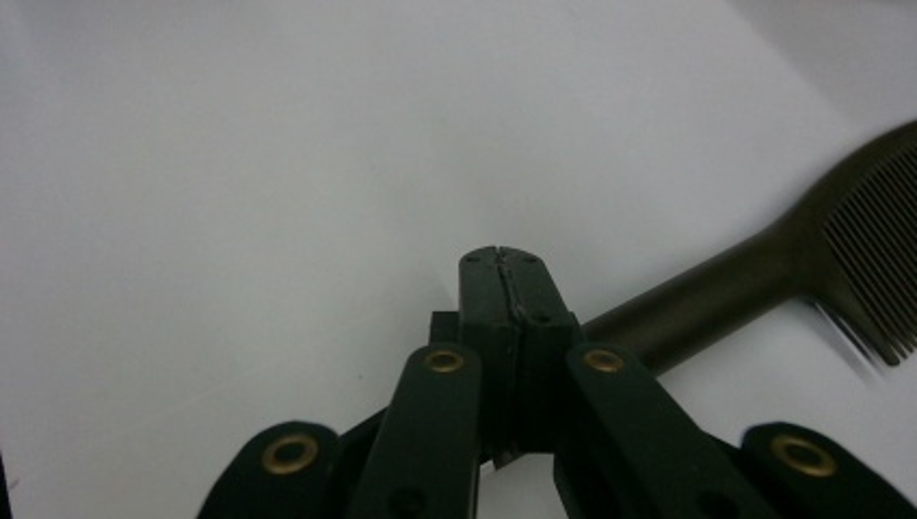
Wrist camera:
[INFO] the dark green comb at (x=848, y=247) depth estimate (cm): 13.2
